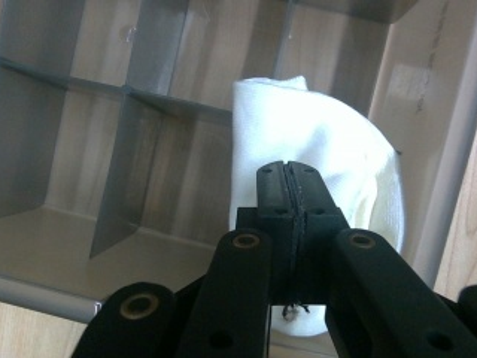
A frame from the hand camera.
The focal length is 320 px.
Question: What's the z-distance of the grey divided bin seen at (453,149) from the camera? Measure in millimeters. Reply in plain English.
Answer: The distance from the camera to the grey divided bin seen at (453,149) is 99 mm.

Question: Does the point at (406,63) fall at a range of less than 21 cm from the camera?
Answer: Yes

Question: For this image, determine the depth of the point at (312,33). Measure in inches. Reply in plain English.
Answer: The z-distance from the camera to the point at (312,33) is 7.0 in.

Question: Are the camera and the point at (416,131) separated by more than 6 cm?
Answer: Yes

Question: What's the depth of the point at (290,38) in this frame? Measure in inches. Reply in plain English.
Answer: The depth of the point at (290,38) is 7.1 in.

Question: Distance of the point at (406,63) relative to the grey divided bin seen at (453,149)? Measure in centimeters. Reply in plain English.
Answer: The Euclidean distance from the grey divided bin seen at (453,149) to the point at (406,63) measures 6.5 cm.

